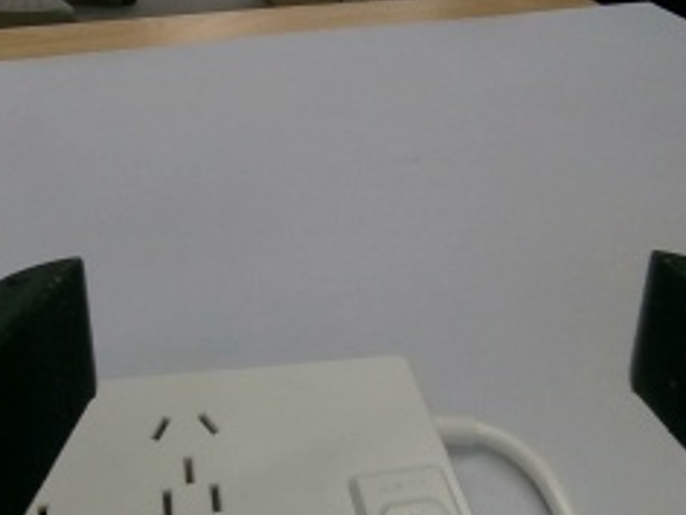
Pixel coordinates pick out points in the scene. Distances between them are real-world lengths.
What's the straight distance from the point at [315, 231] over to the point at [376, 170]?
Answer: approximately 68 mm
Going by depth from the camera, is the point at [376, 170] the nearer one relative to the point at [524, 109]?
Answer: yes
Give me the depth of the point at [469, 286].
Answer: approximately 290 mm
